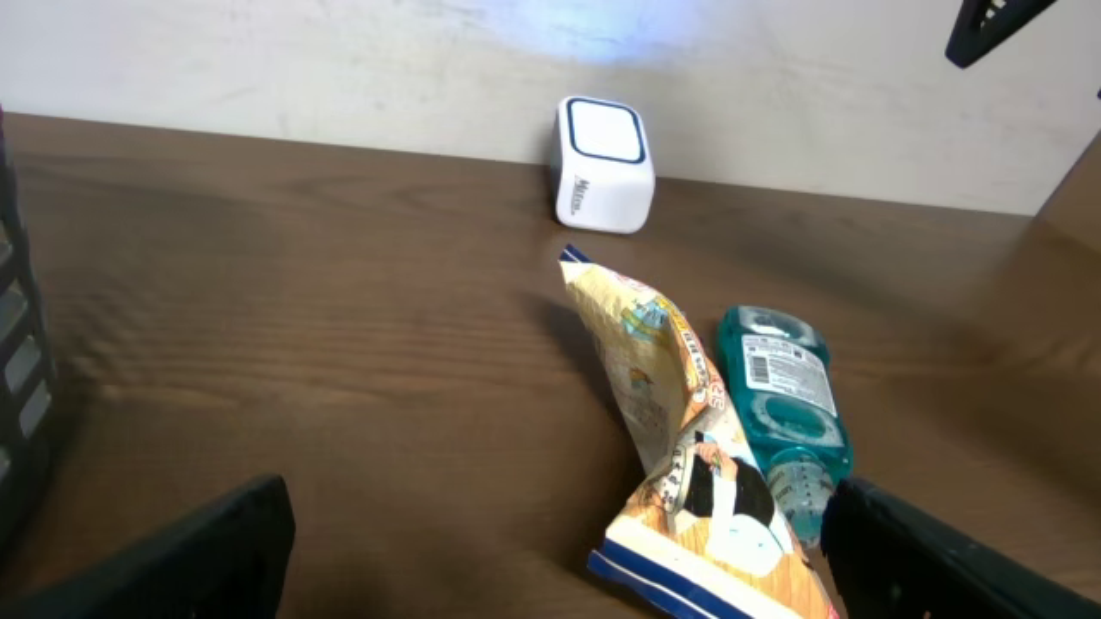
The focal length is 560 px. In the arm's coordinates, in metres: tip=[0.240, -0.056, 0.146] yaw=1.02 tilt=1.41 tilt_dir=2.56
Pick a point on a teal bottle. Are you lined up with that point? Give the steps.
Teal bottle: at (775, 353)
Spot straight below the gripper: below the picture
Error right in the picture: about 0.172 m
Error up in the picture: about 0.223 m
Picture right, in the arm's axes = (cos(yaw), sin(yaw)) = (cos(1.02), sin(1.02)) = (0.523, 0.852)
Picture up, in the arm's axes = (-sin(yaw), cos(yaw)) = (-0.852, 0.523)
Move = error right * picture right + error up * picture up = 0.172 * (0.523, 0.852) + 0.223 * (-0.852, 0.523) = (-0.100, 0.263) m
Goal = tip + move = (0.240, -0.056) + (-0.100, 0.263) = (0.140, 0.207) m
Length of the move = sqrt((-0.100)^2 + 0.263^2) = 0.281 m
Lined up (within 0.02 m)? 0.281 >= 0.02, so no
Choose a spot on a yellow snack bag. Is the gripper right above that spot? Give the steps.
Yellow snack bag: at (701, 549)
Spot straight below the gripper: below the picture
Error right in the picture: about 0.075 m
Error up in the picture: about 0.056 m
Picture right, in the arm's axes = (cos(yaw), sin(yaw)) = (cos(1.02), sin(1.02)) = (0.523, 0.852)
Picture up, in the arm's axes = (-sin(yaw), cos(yaw)) = (-0.852, 0.523)
Move = error right * picture right + error up * picture up = 0.075 * (0.523, 0.852) + 0.056 * (-0.852, 0.523) = (-0.008, 0.093) m
Goal = tip + move = (0.240, -0.056) + (-0.008, 0.093) = (0.232, 0.037) m
Length of the move = sqrt((-0.008)^2 + 0.093^2) = 0.093 m
Lined up (within 0.02 m)? 0.093 >= 0.02, so no
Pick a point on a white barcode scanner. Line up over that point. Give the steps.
White barcode scanner: at (602, 164)
Spot straight below the gripper: below the picture
Error right in the picture: about 0.061 m
Error up in the picture: about 0.422 m
Picture right, in the arm's axes = (cos(yaw), sin(yaw)) = (cos(1.02), sin(1.02)) = (0.523, 0.852)
Picture up, in the arm's axes = (-sin(yaw), cos(yaw)) = (-0.852, 0.523)
Move = error right * picture right + error up * picture up = 0.061 * (0.523, 0.852) + 0.422 * (-0.852, 0.523) = (-0.328, 0.273) m
Goal = tip + move = (0.240, -0.056) + (-0.328, 0.273) = (-0.088, 0.217) m
Length of the move = sqrt((-0.328)^2 + 0.273^2) = 0.427 m
Already lined up (within 0.02 m)? 0.427 >= 0.02, so no
